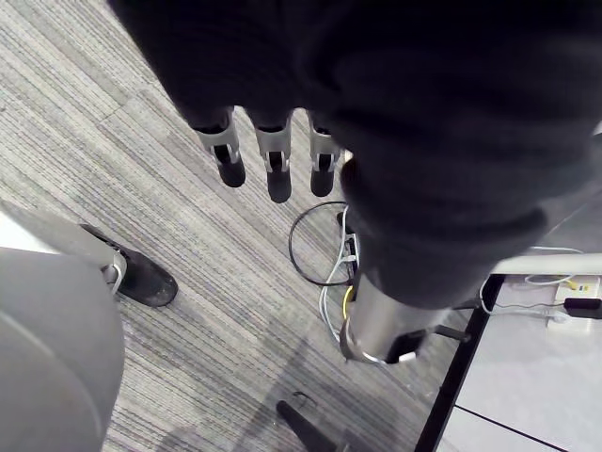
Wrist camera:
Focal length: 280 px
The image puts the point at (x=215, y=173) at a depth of fifty-seven centimetres.
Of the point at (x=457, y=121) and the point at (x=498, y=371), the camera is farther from the point at (x=498, y=371).
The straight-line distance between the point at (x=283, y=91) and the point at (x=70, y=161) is fifty-six centimetres.
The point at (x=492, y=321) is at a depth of eighty-two centimetres.
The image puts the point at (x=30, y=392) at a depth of nine centimetres.
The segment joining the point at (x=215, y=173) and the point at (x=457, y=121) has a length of fifty-eight centimetres.
